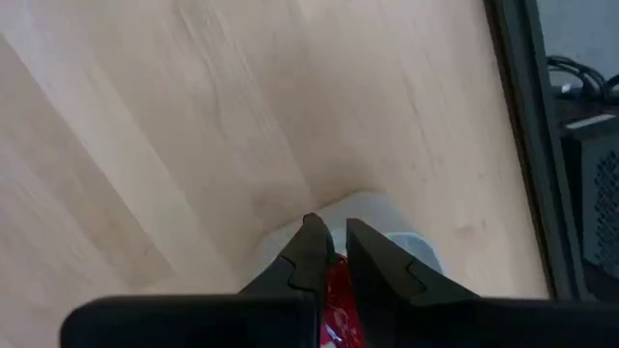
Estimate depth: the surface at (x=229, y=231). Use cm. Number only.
26.2
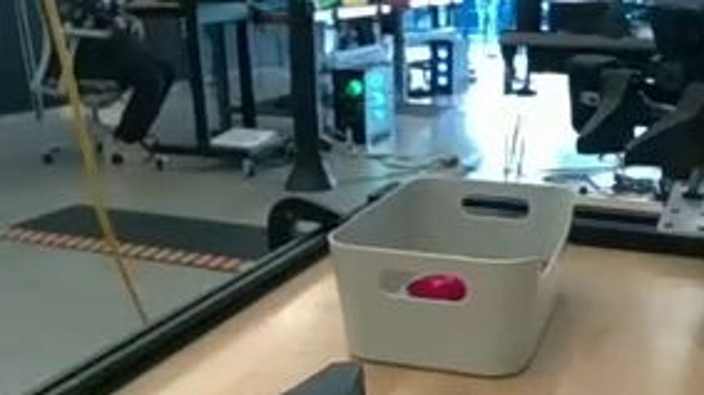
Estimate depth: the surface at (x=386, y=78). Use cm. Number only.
501.4
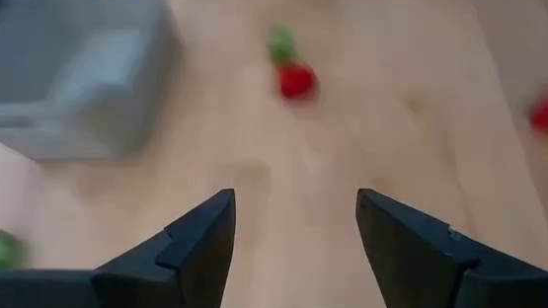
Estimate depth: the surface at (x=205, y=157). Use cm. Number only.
27.6
